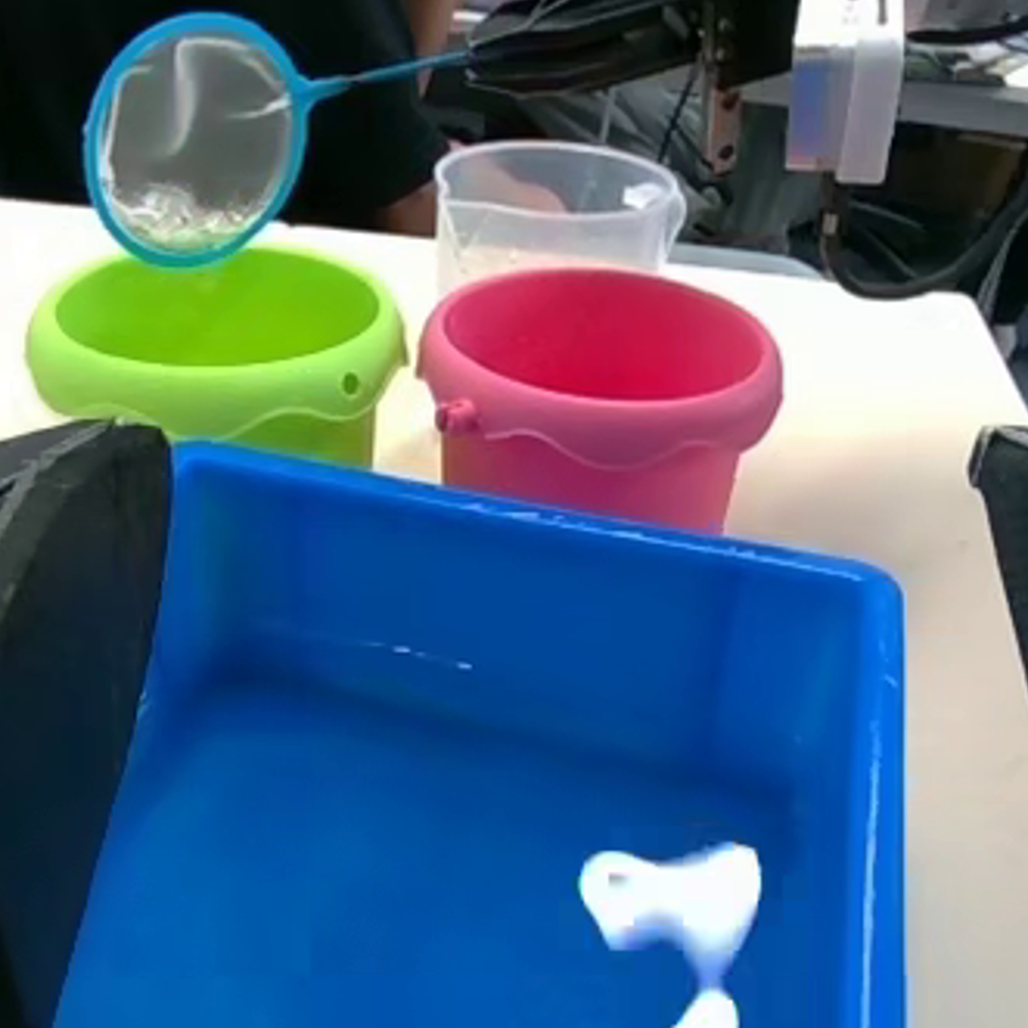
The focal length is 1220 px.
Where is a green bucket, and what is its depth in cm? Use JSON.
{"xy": [284, 324], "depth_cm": 42.5}
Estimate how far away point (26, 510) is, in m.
0.070
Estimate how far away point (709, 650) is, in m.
0.308
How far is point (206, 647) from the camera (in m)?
0.350
